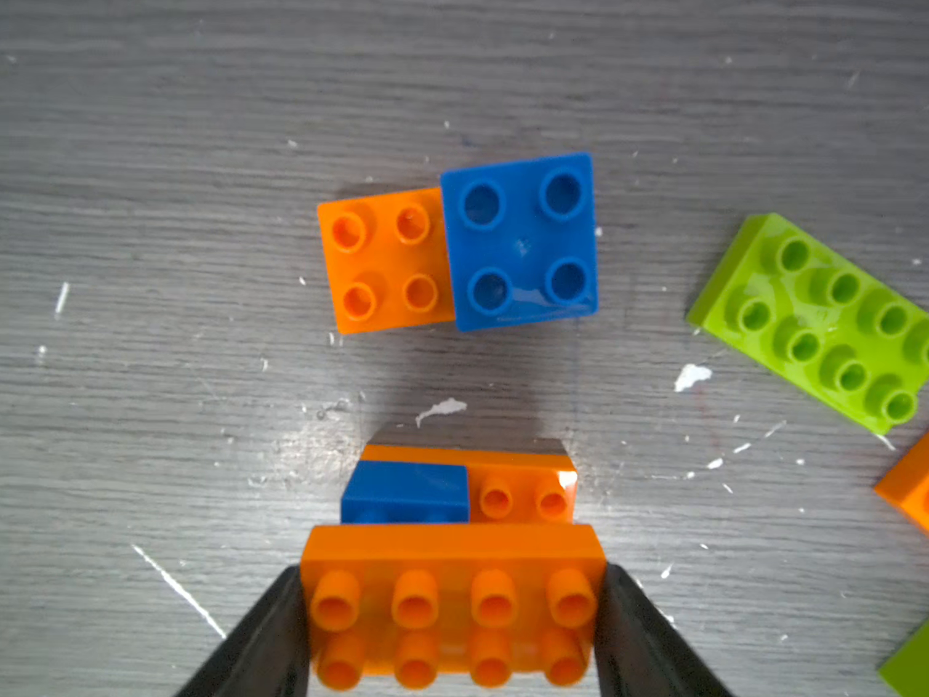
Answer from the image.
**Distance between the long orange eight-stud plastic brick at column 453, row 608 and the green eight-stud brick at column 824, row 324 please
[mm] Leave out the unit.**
113

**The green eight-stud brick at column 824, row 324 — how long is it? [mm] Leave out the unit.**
63

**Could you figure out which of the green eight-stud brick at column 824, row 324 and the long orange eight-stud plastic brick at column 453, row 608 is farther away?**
green eight-stud brick

